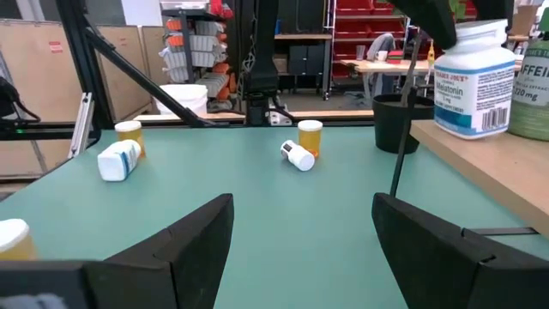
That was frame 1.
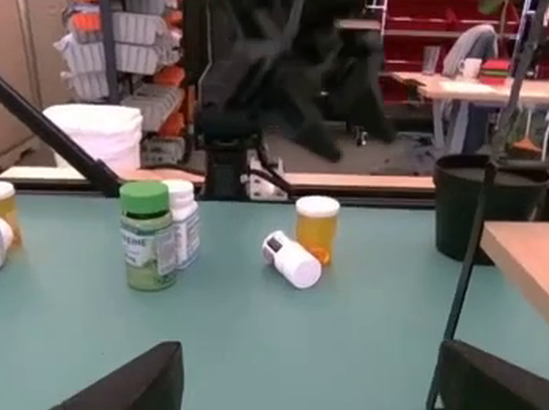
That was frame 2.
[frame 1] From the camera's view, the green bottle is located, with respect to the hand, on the right.
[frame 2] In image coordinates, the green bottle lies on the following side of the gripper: left.
